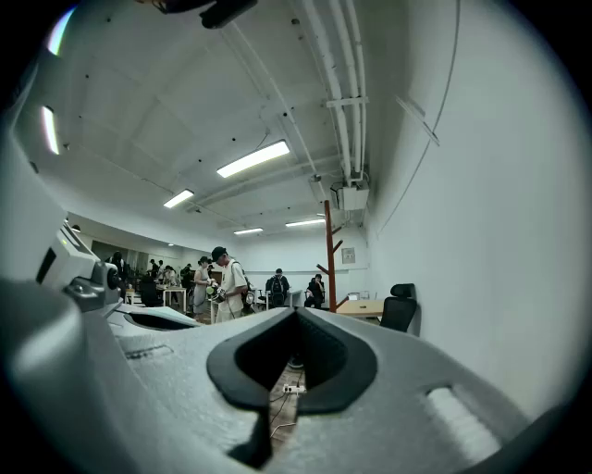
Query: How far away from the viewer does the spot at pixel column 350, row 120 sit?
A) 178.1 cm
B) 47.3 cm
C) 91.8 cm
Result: A
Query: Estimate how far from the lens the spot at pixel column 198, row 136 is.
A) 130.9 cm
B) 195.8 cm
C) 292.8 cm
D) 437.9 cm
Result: B
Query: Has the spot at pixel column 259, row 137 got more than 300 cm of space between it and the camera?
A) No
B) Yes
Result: A
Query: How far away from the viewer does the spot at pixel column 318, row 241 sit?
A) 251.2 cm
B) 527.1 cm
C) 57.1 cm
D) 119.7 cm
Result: B
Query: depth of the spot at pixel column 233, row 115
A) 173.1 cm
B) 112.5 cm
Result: A
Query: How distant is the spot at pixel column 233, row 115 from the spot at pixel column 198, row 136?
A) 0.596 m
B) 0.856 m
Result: B
